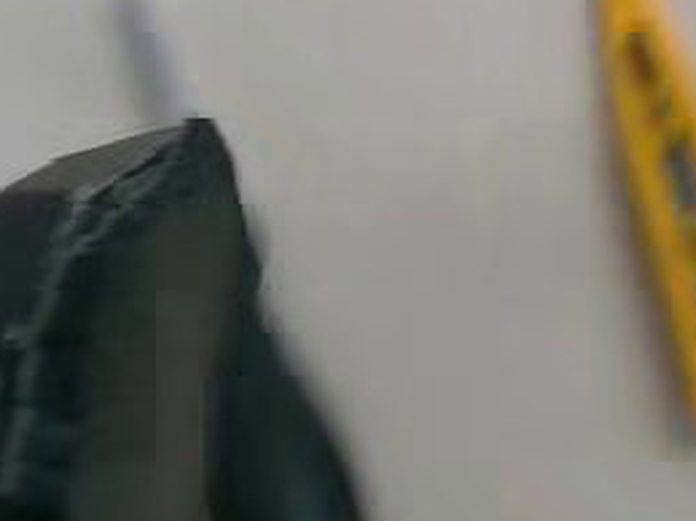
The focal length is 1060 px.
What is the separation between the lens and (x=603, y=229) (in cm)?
20.9

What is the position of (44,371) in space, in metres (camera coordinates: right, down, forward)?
(-0.017, 0.006, 0.063)

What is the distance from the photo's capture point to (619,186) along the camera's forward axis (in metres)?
0.213

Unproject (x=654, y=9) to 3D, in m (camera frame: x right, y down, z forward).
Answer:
(0.070, -0.058, 0.234)

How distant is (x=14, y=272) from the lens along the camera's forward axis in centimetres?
6.8

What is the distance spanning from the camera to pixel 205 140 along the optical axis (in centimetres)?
9.4

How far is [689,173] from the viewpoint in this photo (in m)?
0.208

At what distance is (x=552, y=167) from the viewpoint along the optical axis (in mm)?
219

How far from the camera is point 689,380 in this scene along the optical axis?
18.4cm

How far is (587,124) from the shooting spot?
0.223 m

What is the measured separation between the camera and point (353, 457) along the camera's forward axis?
195 millimetres

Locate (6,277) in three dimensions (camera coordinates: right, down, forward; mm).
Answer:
(-20, 1, 68)
